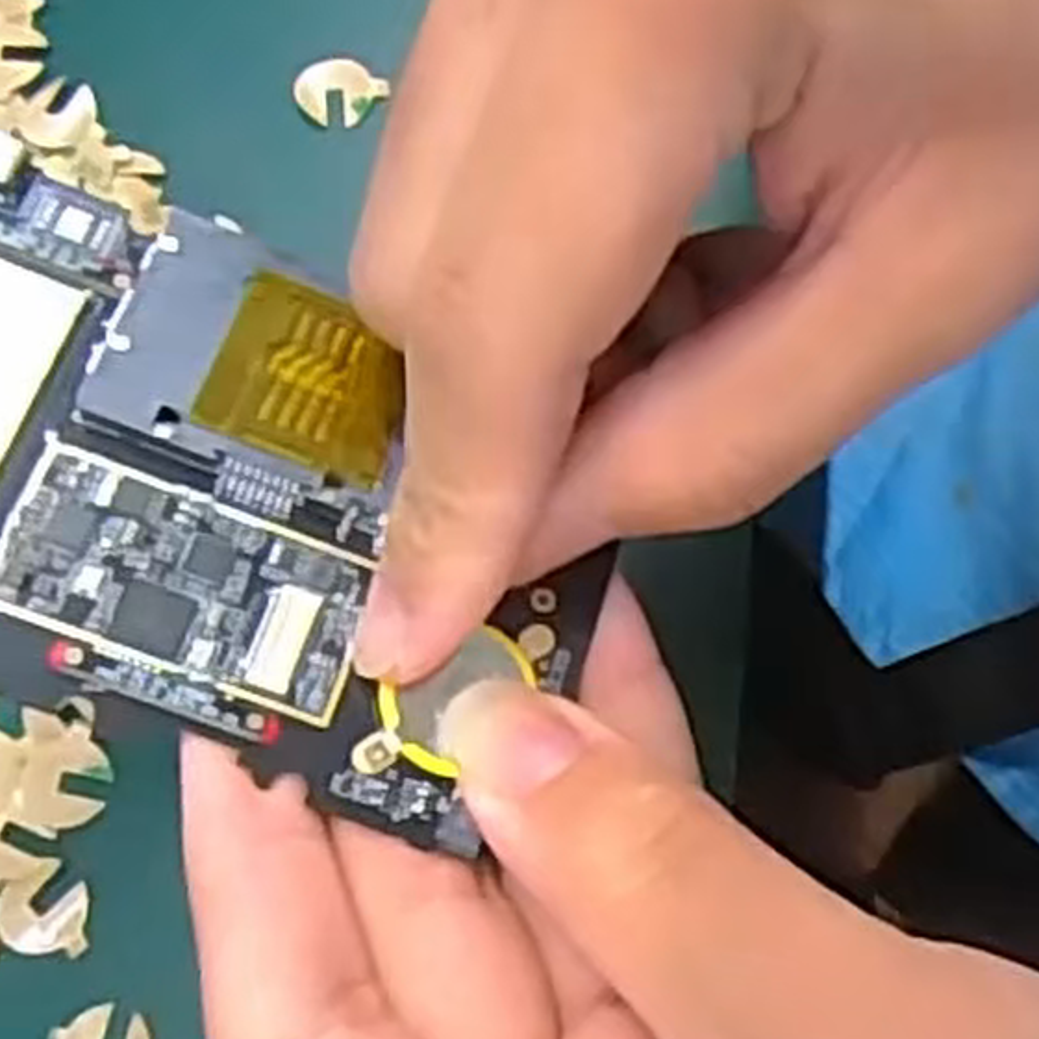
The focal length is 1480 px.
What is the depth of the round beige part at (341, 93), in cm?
33.0
